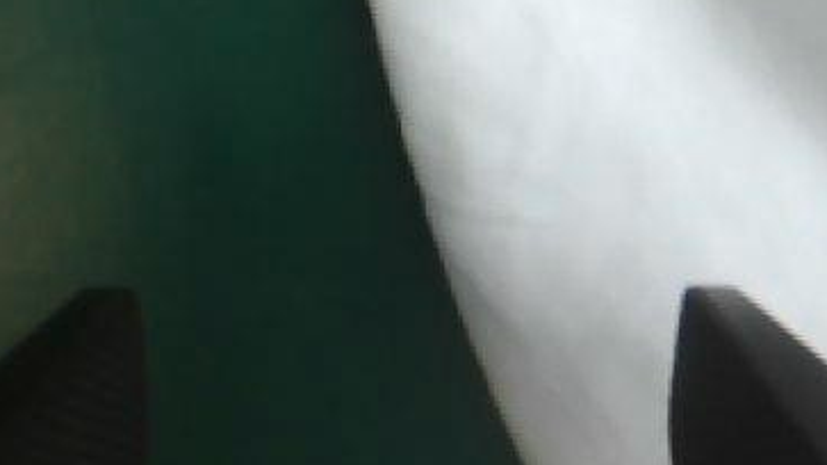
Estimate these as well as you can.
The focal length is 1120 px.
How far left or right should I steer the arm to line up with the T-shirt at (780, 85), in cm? right by 5 centimetres
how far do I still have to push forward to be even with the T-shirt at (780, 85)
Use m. 0.04 metres
